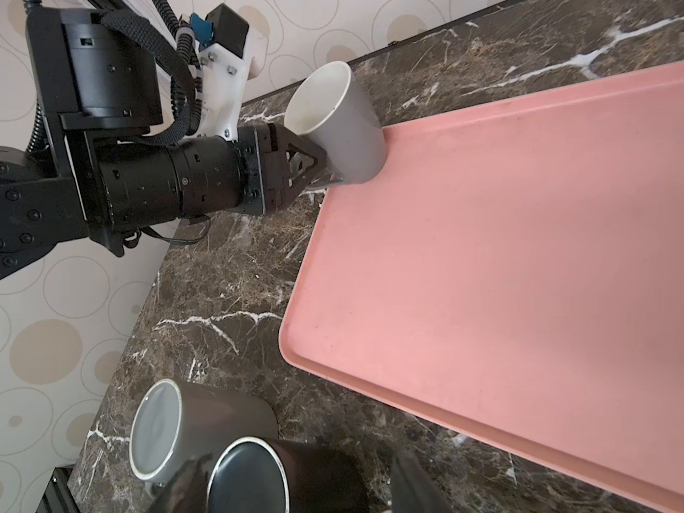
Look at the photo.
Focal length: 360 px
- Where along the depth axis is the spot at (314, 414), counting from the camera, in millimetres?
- I'd say 333 millimetres.
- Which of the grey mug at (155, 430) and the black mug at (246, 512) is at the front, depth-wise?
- Looks like the black mug.
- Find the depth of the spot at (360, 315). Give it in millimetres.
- 347 millimetres from the camera.
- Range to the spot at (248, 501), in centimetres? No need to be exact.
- Roughly 22 centimetres.
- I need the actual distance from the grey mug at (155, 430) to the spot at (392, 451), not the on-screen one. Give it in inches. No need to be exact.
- Around 8 inches, point to point.
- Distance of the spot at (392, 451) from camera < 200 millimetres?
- No
